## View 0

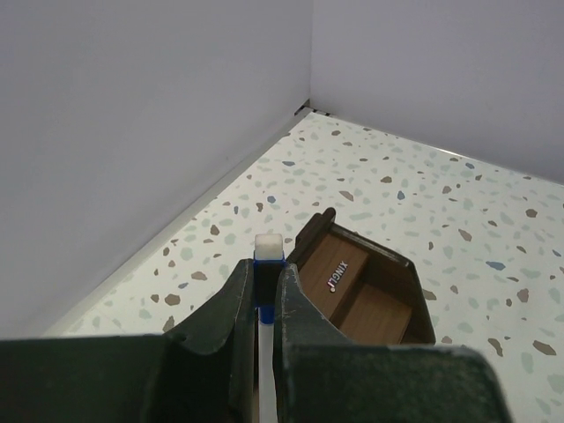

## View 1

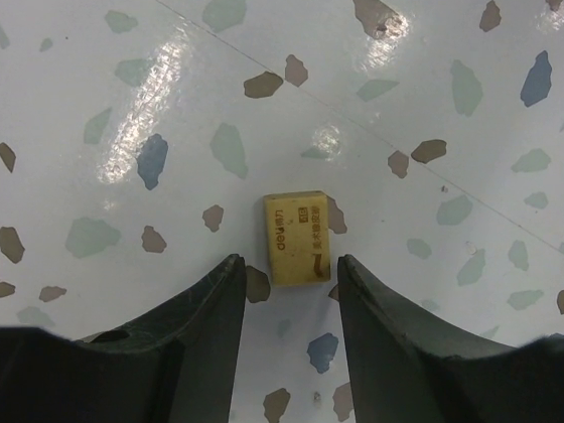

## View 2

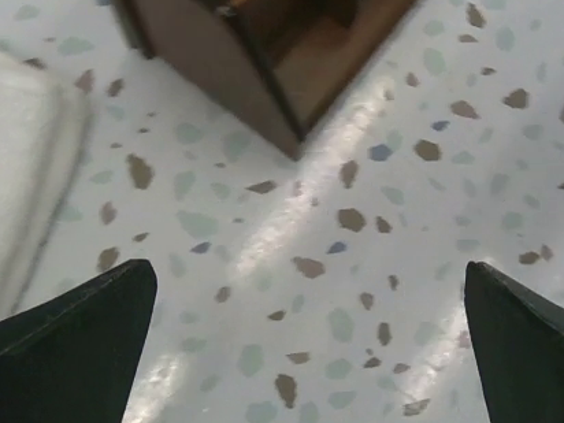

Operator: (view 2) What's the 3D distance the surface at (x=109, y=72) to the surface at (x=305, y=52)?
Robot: 137 mm
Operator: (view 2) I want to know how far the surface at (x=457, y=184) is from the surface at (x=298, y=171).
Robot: 108 mm
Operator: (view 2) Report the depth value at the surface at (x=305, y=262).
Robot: 340 mm
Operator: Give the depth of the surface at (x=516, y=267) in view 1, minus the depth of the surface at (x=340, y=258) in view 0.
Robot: -108 mm
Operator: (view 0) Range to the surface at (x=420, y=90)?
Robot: 601 mm
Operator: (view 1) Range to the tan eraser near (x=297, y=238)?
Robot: 140 mm
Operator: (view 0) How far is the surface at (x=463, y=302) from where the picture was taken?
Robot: 384 mm
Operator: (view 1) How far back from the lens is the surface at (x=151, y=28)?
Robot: 134 mm
